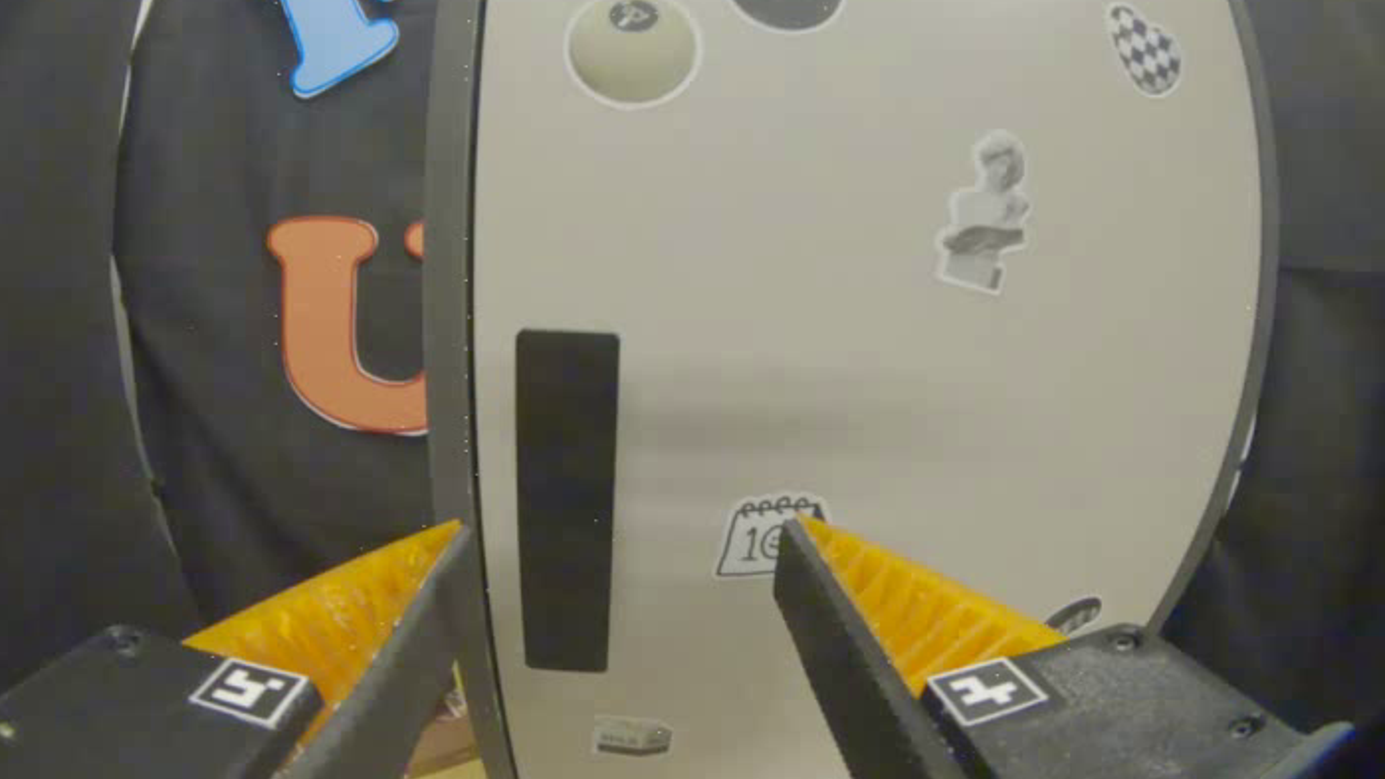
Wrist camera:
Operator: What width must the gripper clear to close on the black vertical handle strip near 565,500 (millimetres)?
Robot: 34
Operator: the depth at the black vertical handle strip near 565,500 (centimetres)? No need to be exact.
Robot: 21
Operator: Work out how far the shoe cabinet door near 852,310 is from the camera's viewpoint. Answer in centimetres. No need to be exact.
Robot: 21
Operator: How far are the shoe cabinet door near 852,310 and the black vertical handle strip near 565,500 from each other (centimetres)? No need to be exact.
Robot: 12
